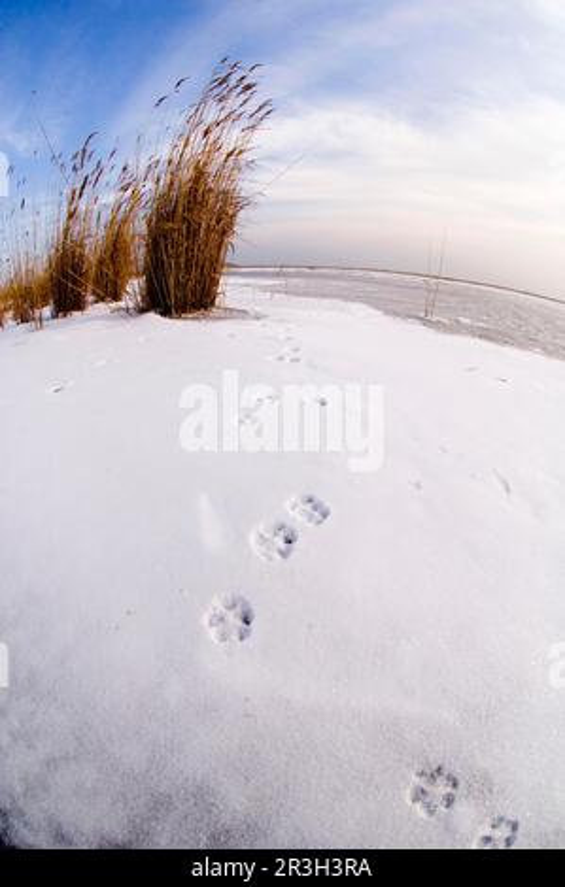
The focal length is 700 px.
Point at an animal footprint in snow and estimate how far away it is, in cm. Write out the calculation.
Position in the image: (433, 791)
Edges: (414, 808), (452, 774)
Size in the image = √((452 - 414)² + (808 - 774)²) = 51 px
True size ≈ 6.5 cm
Distance = focal length × true size / size in the image = 700 × 6.5 / 51 = 89.2 cm
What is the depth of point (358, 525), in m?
1.256
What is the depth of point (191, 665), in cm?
100.9
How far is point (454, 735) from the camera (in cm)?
94.1
